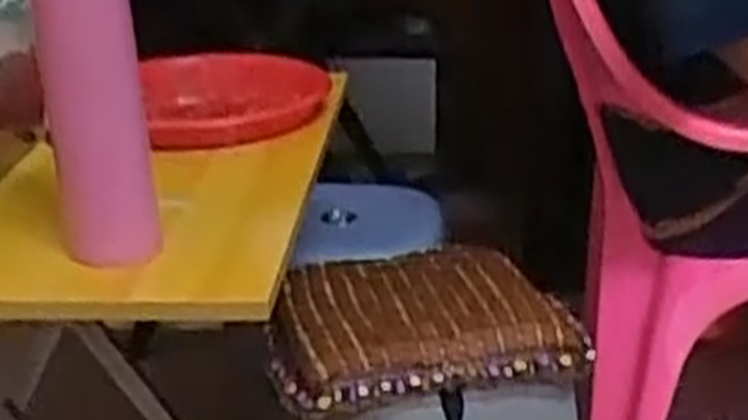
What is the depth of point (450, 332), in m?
1.129
